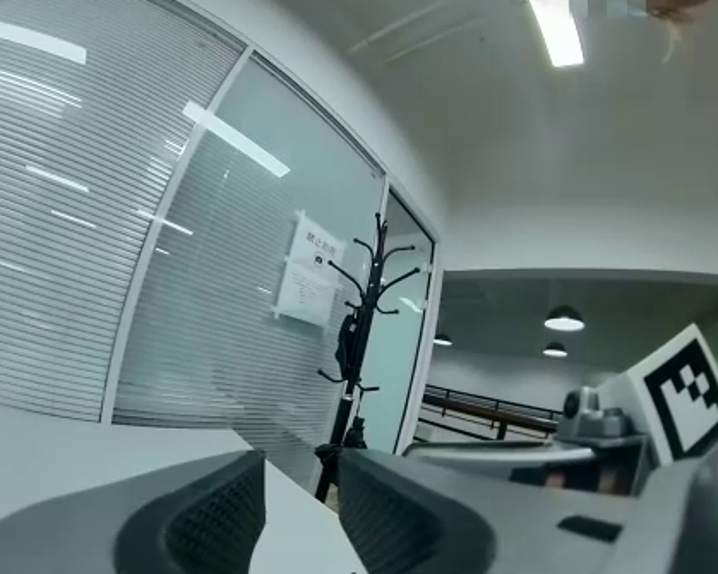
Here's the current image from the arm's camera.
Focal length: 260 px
I'd like the distance from the camera to point (326, 81). Report lengths in meters. Reply in plain English.
Answer:
I'd say 1.341 m.
Distance between point (230, 225) and point (263, 247) please
Report lengths in meters. Reply in plain English.
Answer:
Looks like 0.159 m.
If I drew a straight line from point (139, 353) to point (422, 239), how long would it be in meters? Reply in plain English.
Answer:
approx 2.190 m
Quick check: how far is point (314, 127) from point (326, 81) in meters? Reply in plain English.
Answer:
About 0.407 m, straight-line.
